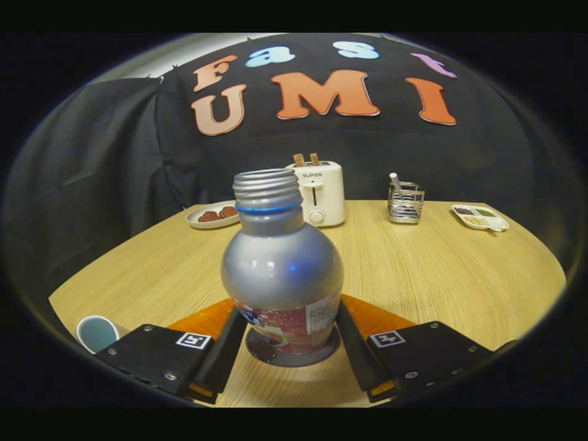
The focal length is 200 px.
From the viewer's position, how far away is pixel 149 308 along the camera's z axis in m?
0.197

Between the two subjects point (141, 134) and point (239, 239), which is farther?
point (141, 134)

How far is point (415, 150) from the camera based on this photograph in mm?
587

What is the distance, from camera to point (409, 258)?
1.042ft

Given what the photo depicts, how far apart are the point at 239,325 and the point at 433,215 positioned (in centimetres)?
57.0

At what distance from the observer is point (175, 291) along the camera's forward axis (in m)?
0.251

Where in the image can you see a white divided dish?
(479, 217)

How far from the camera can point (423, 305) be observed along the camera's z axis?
207mm

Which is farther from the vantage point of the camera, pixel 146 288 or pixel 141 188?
pixel 141 188

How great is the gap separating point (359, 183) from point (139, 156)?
1.007 metres

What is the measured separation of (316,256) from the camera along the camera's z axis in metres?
0.094

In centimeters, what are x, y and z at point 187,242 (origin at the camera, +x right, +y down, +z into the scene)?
(-27.5, 6.4, 45.7)

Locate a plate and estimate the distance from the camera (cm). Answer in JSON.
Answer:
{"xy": [211, 217], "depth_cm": 60.9}

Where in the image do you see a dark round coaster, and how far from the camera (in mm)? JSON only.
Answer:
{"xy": [261, 353], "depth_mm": 143}

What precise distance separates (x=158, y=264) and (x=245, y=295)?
354 mm

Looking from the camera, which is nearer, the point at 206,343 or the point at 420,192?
the point at 206,343

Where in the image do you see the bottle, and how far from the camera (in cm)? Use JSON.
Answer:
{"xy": [283, 269], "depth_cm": 8.7}

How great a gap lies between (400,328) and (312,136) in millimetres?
718

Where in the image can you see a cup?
(96,332)

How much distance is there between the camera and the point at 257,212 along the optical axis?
0.085m

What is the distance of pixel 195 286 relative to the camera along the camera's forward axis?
0.272 metres

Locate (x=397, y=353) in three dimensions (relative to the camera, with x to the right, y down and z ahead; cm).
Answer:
(4.6, 6.5, 5.5)

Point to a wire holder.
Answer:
[405, 202]
